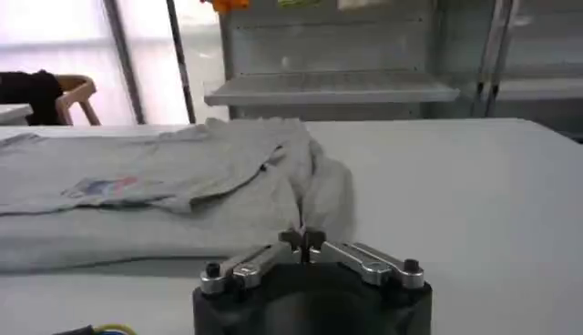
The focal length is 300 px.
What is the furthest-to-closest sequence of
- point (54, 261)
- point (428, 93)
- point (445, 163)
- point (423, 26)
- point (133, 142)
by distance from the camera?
point (423, 26) → point (428, 93) → point (133, 142) → point (445, 163) → point (54, 261)

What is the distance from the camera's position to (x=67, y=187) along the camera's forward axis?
36.2 centimetres

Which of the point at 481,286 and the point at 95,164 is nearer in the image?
the point at 481,286

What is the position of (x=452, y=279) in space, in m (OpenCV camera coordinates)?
(0.114, 0.077, 0.217)

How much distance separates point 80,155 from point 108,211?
0.223 m

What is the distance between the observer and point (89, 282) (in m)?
0.230

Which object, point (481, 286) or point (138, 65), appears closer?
point (481, 286)

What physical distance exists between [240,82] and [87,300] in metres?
1.167

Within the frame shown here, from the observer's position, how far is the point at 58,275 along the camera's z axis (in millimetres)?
239

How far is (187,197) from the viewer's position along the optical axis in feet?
0.983

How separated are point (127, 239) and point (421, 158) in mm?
354

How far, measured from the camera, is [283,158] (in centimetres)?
38.9

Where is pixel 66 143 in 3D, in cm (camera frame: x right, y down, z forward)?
(-38.6, -5.0, 50.3)

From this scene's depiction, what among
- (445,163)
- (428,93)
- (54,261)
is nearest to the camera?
(54,261)

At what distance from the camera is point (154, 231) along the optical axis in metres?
0.268

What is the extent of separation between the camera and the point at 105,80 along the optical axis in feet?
5.930

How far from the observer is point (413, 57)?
1.319m

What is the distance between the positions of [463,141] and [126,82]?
1.877 m

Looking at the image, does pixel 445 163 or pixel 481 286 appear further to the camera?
pixel 445 163

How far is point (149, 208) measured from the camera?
0.986 ft

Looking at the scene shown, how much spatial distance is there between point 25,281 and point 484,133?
58.8 cm

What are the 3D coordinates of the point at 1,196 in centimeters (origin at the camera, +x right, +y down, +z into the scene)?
(-34.4, 2.7, 35.1)

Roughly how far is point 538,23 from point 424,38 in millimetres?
433
